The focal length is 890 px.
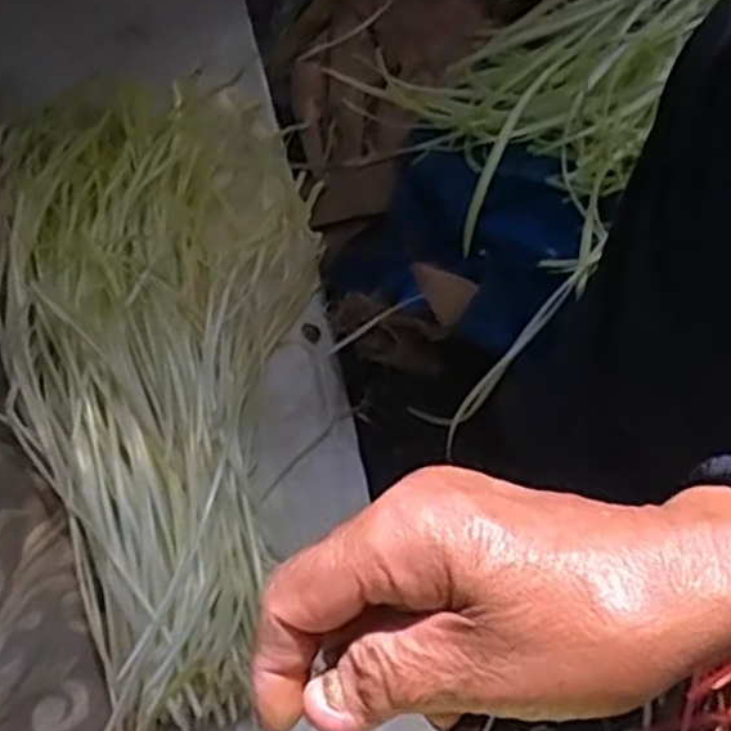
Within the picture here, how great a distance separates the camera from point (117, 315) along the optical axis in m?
0.749

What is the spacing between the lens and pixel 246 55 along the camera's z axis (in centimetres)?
89.2

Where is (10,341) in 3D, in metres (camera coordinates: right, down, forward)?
(-0.302, -0.020, 0.750)

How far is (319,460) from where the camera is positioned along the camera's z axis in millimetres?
737

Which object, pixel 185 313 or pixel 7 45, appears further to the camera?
pixel 7 45

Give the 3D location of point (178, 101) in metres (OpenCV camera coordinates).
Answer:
(-0.185, -0.261, 0.875)

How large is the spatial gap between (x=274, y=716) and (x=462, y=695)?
64 mm

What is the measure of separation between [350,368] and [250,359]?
0.087m

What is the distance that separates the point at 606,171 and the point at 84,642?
20.32 inches

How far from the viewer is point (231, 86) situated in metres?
0.880

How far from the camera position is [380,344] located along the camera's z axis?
0.706 m

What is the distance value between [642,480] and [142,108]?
59.7cm

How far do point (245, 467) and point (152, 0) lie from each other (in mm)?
539

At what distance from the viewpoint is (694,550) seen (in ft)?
0.830

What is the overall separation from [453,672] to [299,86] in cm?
75.9

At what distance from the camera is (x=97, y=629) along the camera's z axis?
2.174ft

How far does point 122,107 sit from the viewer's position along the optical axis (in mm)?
866

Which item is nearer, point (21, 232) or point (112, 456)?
point (112, 456)

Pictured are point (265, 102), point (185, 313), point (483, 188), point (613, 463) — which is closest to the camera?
point (613, 463)

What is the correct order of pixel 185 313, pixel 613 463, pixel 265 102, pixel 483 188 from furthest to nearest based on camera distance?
pixel 265 102, pixel 185 313, pixel 483 188, pixel 613 463

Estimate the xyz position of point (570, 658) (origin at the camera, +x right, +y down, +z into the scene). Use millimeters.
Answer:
(56, 80, 243)

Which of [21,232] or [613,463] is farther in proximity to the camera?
[21,232]

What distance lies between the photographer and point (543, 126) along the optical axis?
0.664 metres
